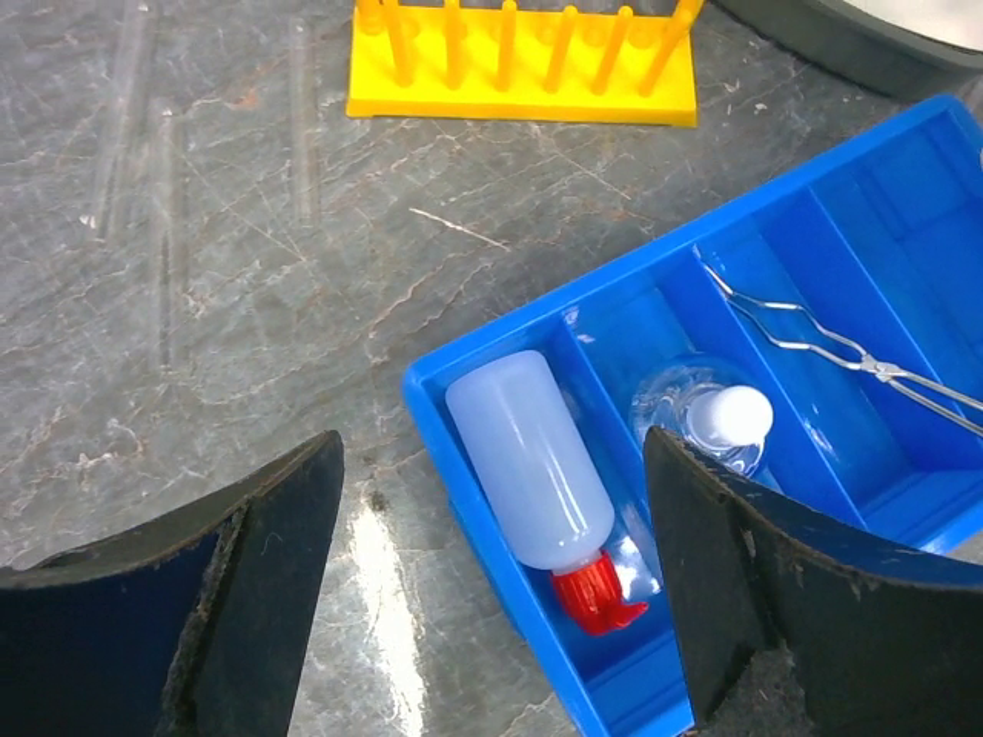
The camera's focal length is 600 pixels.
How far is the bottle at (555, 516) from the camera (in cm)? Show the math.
Real size: about 14.7 cm
Endpoints: (486, 364), (608, 631)
Apparent size = sqrt((608 - 486)^2 + (631 - 364)^2) = 294 px
Depth = focal length * real size / apparent size = 600 * 14.7 / 294 = 30.0 cm
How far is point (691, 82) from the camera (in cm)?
40.3
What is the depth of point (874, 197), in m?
0.398
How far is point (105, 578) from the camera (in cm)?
6.4
